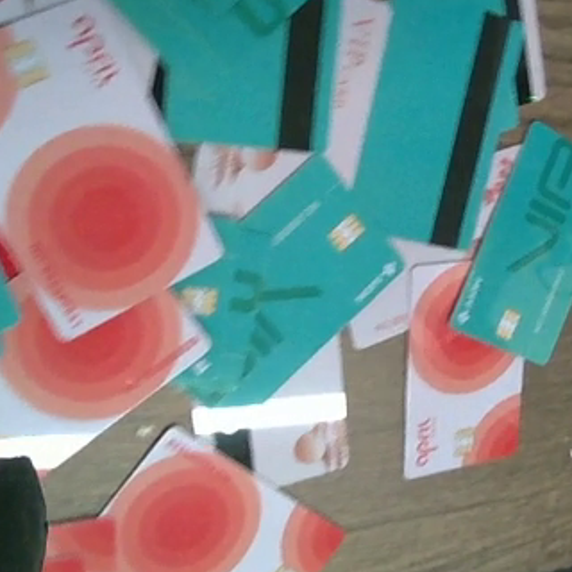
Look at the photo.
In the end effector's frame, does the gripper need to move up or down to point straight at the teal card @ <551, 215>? Down
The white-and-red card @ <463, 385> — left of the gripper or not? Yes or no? No
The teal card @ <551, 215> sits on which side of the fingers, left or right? Right
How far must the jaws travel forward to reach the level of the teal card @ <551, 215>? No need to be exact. 184 mm
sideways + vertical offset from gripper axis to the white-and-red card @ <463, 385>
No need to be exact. Right: 54 mm, down: 96 mm
